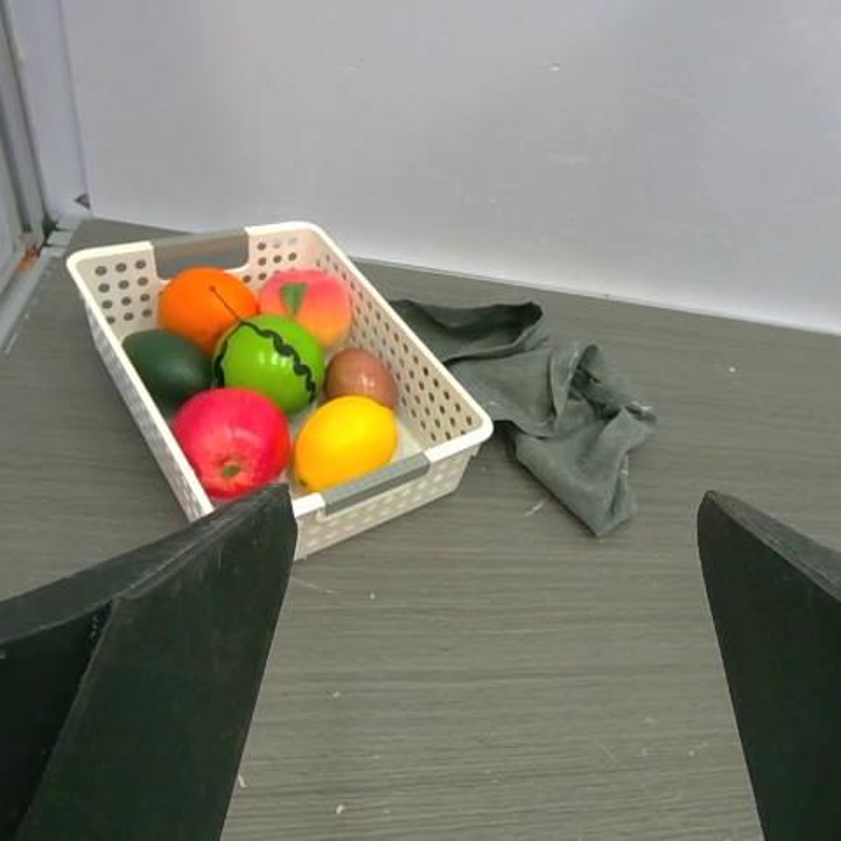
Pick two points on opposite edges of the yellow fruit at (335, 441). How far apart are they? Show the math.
True span ~ 7.9 cm
Endpoints: (293, 459), (394, 418)
Span in the image = sqrt((394 - 293)**2 + (459 - 418)**2) = 109 px
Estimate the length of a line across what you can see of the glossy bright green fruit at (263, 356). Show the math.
True span ~ 8.0 cm
Endpoints: (221, 340), (324, 380)
Span in the image = sqrt((324 - 221)**2 + (380 - 340)**2) = 110 px
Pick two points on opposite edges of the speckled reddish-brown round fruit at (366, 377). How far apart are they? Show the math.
True span ~ 5.6 cm
Endpoints: (326, 371), (395, 382)
Span in the image = sqrt((395 - 326)**2 + (382 - 371)**2) = 70 px
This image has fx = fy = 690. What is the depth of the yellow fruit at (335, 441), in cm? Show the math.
Distance = focal length * true span / span in the image = 690 * 7.9 / 109 = 50.0 cm
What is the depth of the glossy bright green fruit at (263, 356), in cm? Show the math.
Distance = focal length * true span / span in the image = 690 * 8.0 / 110 = 50.2 cm
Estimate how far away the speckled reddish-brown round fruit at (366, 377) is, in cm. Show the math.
Distance = focal length * true span / span in the image = 690 * 5.6 / 70 = 55.2 cm
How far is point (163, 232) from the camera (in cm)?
72.2
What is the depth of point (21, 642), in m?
0.066
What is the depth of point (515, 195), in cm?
75.4
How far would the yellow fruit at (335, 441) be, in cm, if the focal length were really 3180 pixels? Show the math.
Distance = focal length * true span / span in the image = 3180 * 7.9 / 109 = 230.5 cm
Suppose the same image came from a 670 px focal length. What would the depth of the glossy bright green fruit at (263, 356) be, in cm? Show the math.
Distance = focal length * true span / span in the image = 670 * 8.0 / 110 = 48.7 cm
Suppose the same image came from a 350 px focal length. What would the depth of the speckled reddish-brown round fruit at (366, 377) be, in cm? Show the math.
Distance = focal length * true span / span in the image = 350 * 5.6 / 70 = 28.0 cm
